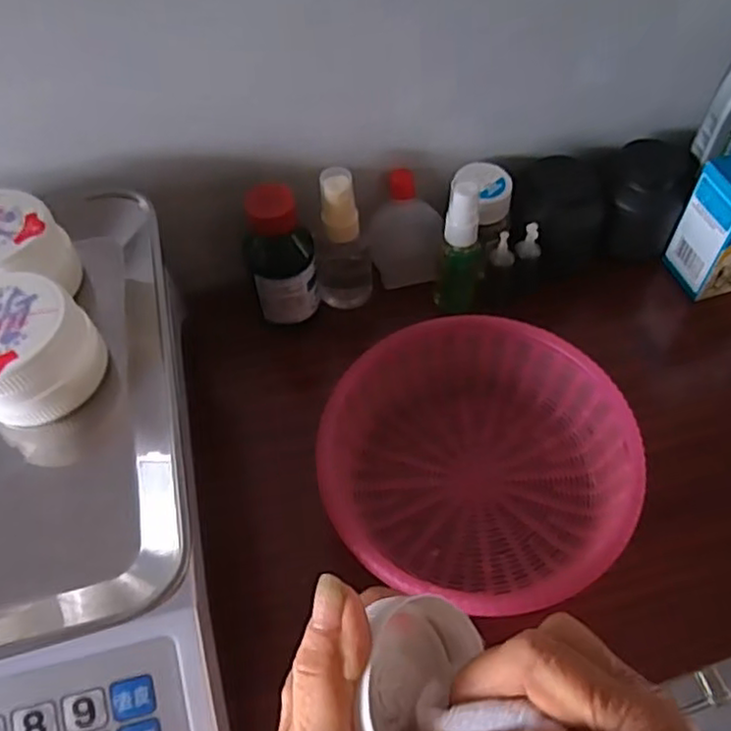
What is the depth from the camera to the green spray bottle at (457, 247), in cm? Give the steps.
Edges: (471, 181), (453, 314)
Physical span parallel to the image plane ≈ 8.6 cm
Span in the image = √((471 − 453)² + (314 − 181)²) = 134 px
Focal length ≈ 680 px
Distance = focal length × physical span / span in the image = 680 × 8.6 / 134 = 43.6 cm
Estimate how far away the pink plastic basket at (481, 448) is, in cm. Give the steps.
Edges: (316, 469), (647, 469)
Physical span parallel to the image plane ≈ 18.5 cm
Span in the image = 647 − 316 = 331 px
Distance = focal length × physical span / span in the image = 680 × 18.5 / 331 = 38.0 cm
